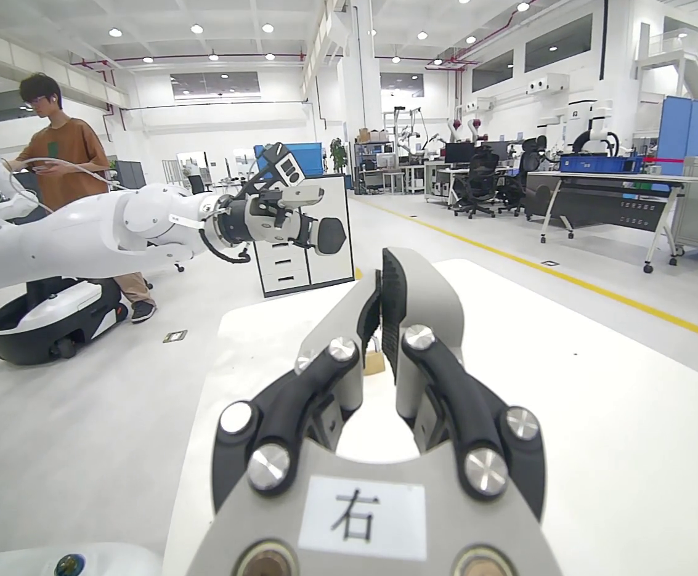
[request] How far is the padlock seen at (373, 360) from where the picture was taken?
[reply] 1.3 ft
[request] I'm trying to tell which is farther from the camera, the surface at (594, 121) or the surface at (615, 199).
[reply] the surface at (594, 121)
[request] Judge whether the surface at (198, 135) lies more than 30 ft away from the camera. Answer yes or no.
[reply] no
